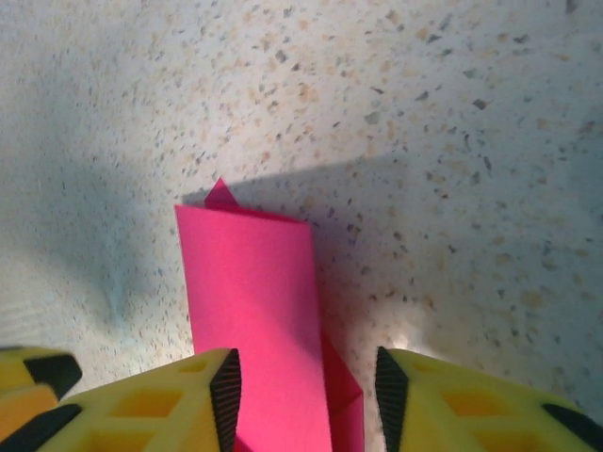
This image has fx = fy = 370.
Q: does pixel 32,28 exceed 10 centimeters in distance from the camera
1: No
2: Yes
A: 2
Q: does pixel 239,74 exceed 5.5 centimeters in distance from the camera
1: Yes
2: No
A: 1
Q: does the paper plane at 250,292 exceed 7 centimeters in distance from the camera
1: Yes
2: No
A: 1
Q: does pixel 225,43 exceed 9.2 centimeters in distance from the camera
1: Yes
2: No
A: 1
Q: does pixel 143,254 exceed 40 centimeters in distance from the camera
1: Yes
2: No
A: 2
Q: does pixel 539,256 exceed 20 centimeters in distance from the camera
1: No
2: Yes
A: 1
